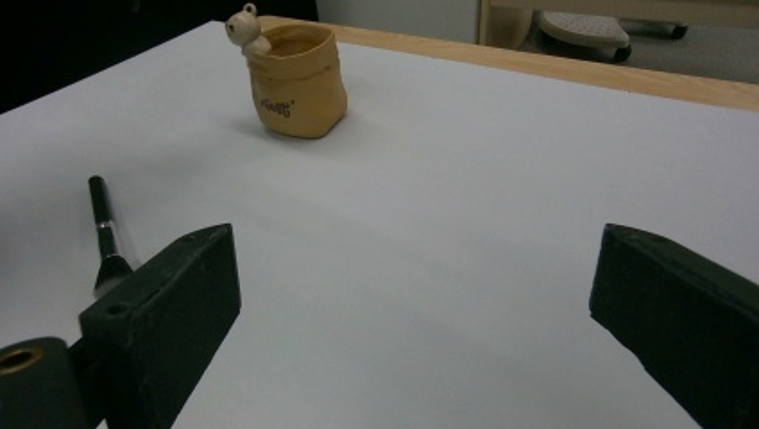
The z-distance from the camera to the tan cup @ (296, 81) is 12.1 in.
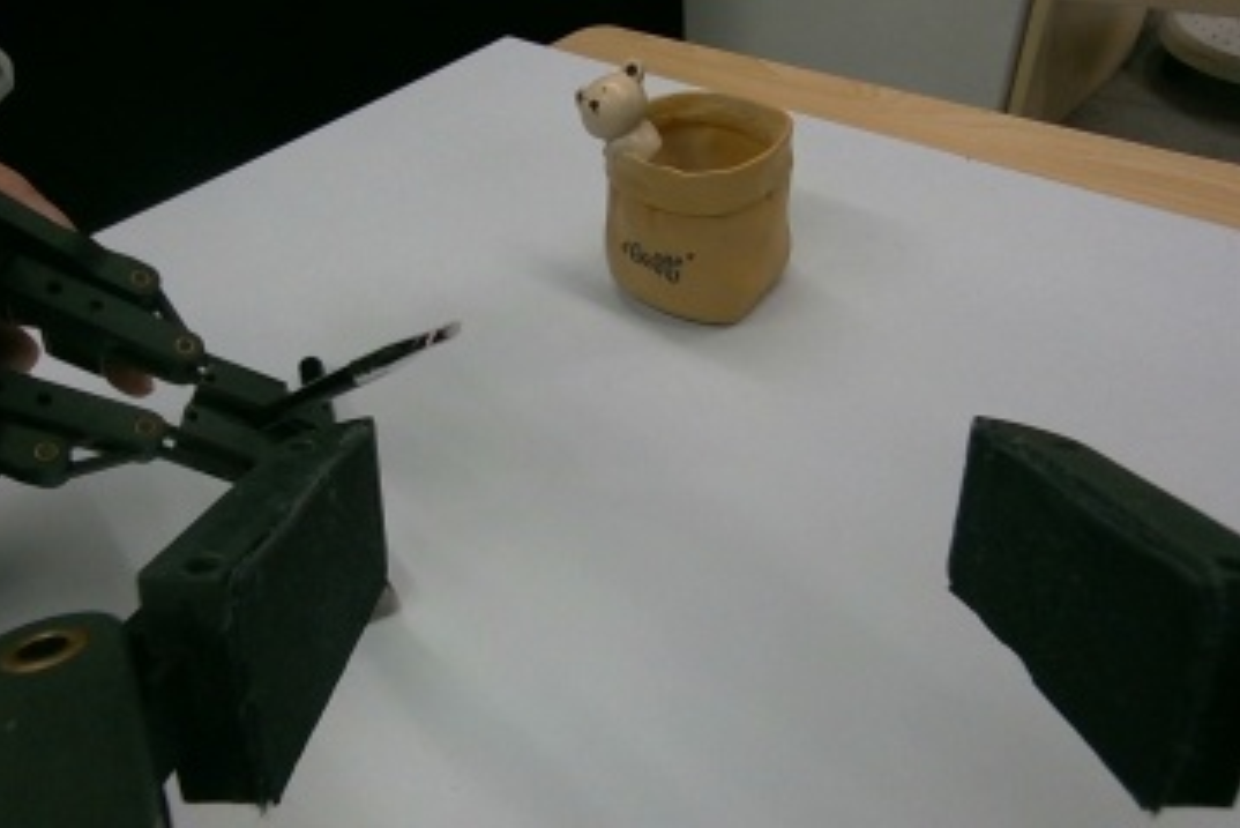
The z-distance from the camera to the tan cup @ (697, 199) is 11.5 in.
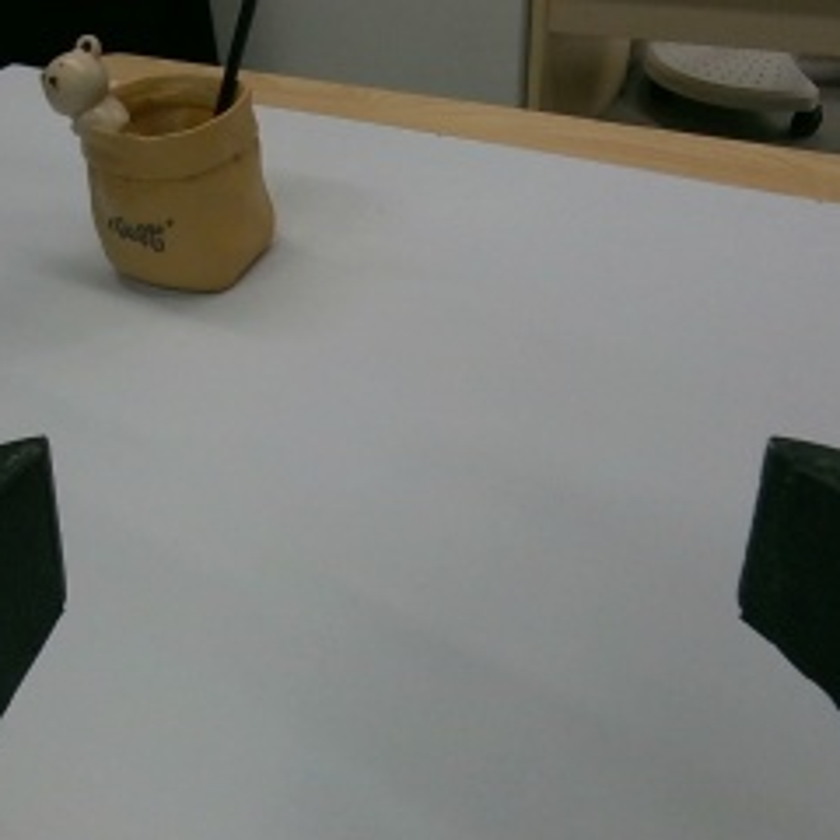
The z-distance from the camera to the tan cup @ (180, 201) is 12.7 in.
